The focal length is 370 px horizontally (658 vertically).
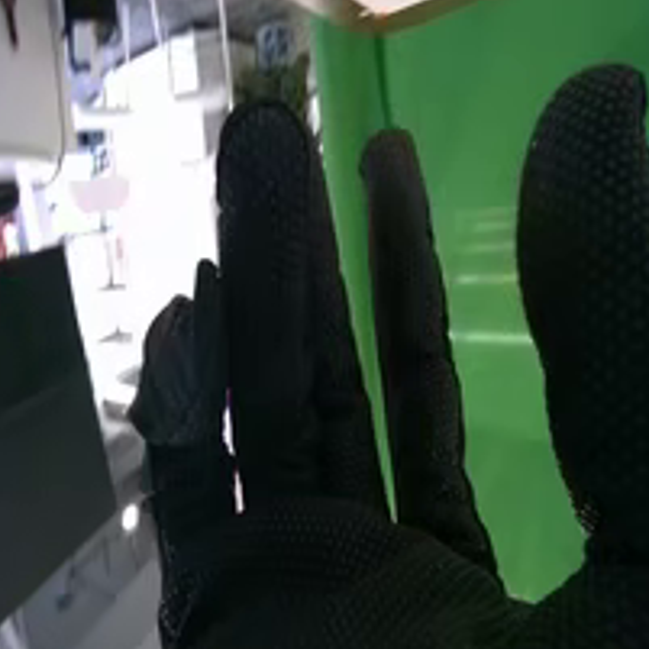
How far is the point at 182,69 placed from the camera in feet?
9.045

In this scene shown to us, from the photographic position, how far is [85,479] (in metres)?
0.815

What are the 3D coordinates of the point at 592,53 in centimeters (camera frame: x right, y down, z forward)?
(72.0, -41.0, 97.3)

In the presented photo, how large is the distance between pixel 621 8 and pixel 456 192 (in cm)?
47.2

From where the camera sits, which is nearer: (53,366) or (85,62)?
(53,366)

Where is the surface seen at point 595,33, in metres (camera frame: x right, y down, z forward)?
(0.721, -0.435, 0.963)

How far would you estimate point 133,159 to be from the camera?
10.028 ft

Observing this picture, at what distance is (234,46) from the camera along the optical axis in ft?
9.279

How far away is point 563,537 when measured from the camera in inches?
46.60

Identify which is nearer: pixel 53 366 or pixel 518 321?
pixel 53 366

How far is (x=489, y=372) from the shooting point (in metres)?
1.223

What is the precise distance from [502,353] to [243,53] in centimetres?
244.5

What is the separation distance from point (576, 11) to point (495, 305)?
50.1cm

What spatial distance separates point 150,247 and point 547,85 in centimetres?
298.5

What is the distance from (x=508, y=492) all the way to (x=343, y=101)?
963mm

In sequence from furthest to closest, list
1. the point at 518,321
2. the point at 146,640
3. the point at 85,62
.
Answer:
1. the point at 146,640
2. the point at 85,62
3. the point at 518,321

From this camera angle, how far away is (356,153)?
1328 mm

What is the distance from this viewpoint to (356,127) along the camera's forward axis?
1319 mm

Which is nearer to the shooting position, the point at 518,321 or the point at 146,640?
the point at 518,321

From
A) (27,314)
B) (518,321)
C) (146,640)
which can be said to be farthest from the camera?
(146,640)

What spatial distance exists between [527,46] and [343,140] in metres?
0.597

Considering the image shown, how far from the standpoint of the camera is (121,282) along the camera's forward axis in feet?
10.887

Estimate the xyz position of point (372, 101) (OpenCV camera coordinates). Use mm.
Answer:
(172, -444, 1296)
